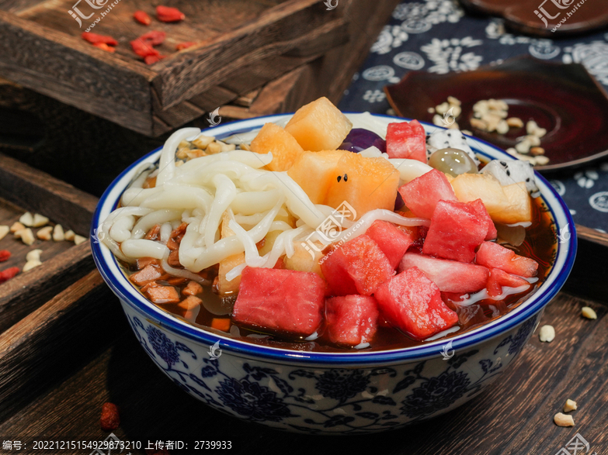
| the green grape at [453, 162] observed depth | 34.7cm |
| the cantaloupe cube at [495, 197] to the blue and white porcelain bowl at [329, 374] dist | 10.5cm |
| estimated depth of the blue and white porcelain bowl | 27.2cm |
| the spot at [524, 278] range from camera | 31.0cm |
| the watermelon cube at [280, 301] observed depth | 28.7cm |
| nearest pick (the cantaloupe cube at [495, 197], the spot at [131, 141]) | the cantaloupe cube at [495, 197] |
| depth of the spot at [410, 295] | 28.8cm |
